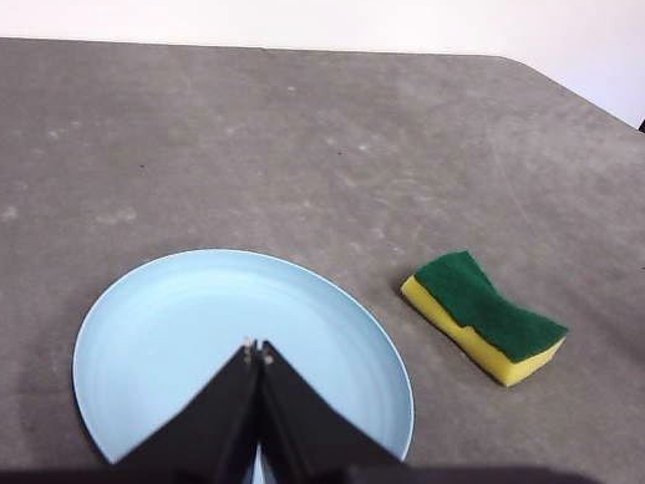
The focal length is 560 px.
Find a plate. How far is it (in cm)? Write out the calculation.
Location: (166, 326)
Opposite edges: (73, 357), (396, 352)
Span in the image = √((396 - 73)² + (357 - 352)²) = 323 px
Actual span ≈ 20.1 cm
Depth = focal length × actual span / span in the image = 560 × 20.1 / 323 = 34.8 cm
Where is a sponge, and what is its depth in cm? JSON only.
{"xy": [509, 339], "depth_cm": 39.9}
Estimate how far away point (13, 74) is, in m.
0.611
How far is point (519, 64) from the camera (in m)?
1.103
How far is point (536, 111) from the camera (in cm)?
89.6
